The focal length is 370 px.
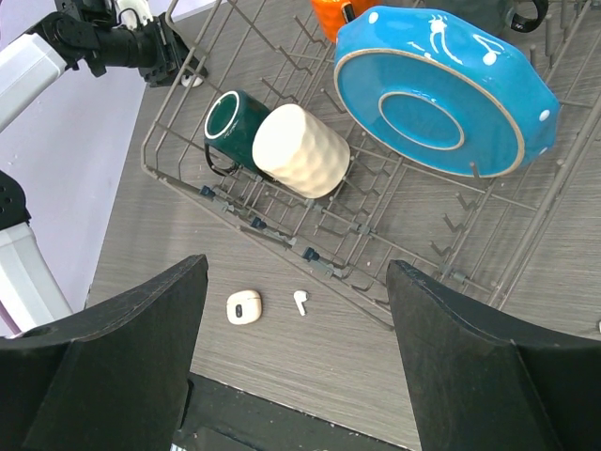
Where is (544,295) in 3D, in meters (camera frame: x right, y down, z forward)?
(0.234, 0.068, 0.351)

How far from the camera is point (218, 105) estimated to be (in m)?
0.49

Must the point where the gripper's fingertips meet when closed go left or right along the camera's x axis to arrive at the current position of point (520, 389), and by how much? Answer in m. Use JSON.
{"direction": "right", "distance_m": 0.039}

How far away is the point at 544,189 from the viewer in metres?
0.37

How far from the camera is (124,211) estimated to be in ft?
2.43

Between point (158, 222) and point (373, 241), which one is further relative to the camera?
point (158, 222)

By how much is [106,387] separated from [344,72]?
0.967ft

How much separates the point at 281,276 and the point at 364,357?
15.6cm

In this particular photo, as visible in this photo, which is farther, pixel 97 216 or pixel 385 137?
pixel 97 216

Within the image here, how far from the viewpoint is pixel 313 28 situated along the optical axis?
0.59m

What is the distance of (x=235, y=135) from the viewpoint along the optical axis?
0.46m

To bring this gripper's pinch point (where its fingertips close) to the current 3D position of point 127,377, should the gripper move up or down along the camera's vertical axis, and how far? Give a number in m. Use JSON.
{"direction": "down", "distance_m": 0.018}

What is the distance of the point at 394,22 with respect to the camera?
24.2cm

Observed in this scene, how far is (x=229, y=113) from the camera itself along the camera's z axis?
1.518 ft

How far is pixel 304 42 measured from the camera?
1.960 feet

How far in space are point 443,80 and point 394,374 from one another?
0.30m

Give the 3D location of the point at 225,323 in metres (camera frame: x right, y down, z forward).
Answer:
(-0.112, 0.144, 0.538)

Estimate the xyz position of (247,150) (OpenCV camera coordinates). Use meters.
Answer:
(-0.071, -0.096, 0.477)

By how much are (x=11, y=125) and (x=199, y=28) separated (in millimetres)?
409

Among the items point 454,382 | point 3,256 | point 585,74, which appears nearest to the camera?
point 454,382

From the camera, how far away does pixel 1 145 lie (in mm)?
660

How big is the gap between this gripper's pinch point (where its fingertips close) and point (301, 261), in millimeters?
352

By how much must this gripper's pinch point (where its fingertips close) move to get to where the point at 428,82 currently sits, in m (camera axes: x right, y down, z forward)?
(0.092, -0.119, 0.109)

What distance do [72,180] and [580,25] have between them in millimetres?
873

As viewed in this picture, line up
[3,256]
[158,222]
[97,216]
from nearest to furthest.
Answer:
[3,256]
[158,222]
[97,216]

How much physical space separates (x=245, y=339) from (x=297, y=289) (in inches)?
4.16

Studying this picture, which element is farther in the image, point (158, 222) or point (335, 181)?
point (158, 222)
